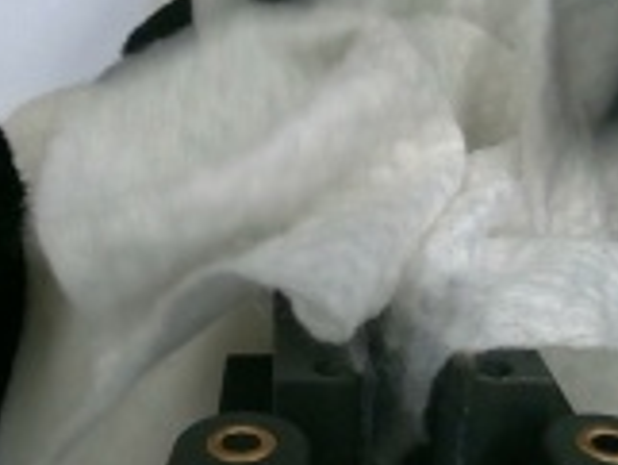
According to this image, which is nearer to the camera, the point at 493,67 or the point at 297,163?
the point at 297,163

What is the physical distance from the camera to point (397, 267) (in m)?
0.096

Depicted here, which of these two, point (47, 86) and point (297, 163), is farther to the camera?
point (47, 86)

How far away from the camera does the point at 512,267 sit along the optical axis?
3.94 inches

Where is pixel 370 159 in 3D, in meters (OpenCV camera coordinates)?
(0.007, -0.009, 0.098)

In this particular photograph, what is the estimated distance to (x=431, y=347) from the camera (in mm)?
94

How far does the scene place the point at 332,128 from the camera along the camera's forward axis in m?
0.115

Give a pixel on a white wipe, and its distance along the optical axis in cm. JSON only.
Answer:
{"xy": [389, 205], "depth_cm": 9.9}

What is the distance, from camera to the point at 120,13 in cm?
29.7

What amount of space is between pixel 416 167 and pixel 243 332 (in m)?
0.029

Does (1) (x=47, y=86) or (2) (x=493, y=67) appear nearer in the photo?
(2) (x=493, y=67)

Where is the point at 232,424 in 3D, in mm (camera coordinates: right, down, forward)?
(-7, 17, 75)

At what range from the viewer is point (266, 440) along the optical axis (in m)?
0.073

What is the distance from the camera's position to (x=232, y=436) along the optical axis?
0.242 feet

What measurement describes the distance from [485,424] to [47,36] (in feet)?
0.813

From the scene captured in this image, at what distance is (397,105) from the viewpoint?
108mm

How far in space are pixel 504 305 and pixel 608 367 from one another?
13 millimetres

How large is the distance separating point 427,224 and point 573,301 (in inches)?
0.75
